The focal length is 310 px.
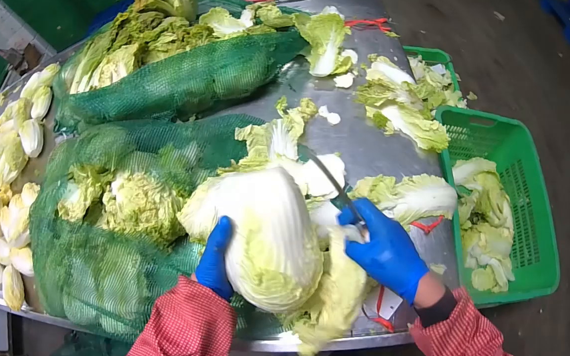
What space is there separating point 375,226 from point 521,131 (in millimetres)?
810

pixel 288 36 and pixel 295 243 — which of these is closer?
pixel 295 243

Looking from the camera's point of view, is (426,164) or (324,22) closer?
(426,164)

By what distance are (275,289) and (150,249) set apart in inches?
14.50

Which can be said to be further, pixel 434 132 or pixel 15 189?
pixel 15 189

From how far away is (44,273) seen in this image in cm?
48.4

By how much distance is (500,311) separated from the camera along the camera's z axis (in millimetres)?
954

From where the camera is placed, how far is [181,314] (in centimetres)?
33.1

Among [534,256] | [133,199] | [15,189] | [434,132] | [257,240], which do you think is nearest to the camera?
[257,240]

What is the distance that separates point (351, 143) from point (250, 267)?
0.395m

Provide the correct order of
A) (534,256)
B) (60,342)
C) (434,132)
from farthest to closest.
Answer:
(60,342) > (534,256) > (434,132)

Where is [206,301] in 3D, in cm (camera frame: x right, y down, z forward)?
(-9.7, 15.1, 34.3)

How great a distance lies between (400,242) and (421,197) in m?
0.246

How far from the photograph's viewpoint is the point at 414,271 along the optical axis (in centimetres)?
31.5

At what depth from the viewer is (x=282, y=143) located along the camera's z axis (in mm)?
643

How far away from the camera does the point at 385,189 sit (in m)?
0.565

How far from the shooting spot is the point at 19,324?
1.506 metres

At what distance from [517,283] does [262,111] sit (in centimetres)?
91.6

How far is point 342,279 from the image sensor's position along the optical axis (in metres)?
0.378

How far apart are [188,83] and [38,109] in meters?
0.789

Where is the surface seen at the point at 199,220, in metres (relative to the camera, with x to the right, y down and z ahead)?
(-0.153, 0.074, 0.526)

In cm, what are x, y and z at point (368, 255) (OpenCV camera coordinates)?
(9.8, 8.8, 33.7)

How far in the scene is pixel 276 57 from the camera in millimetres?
702
